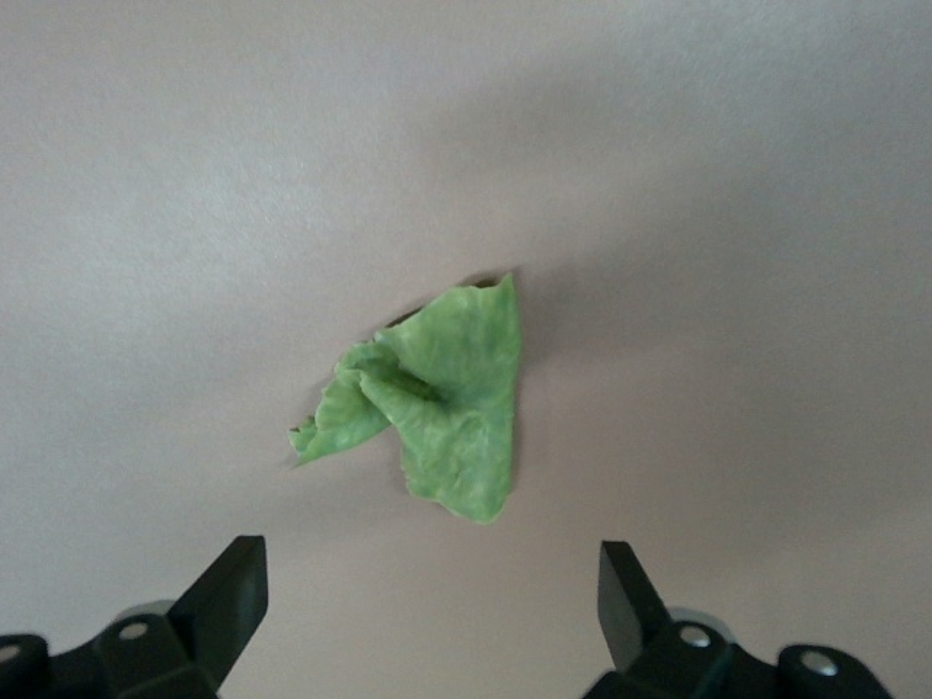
Report fingertip-to-green lettuce at x=434, y=374 range.
A. 23 mm
B. 97 mm
C. 47 mm
Answer: B
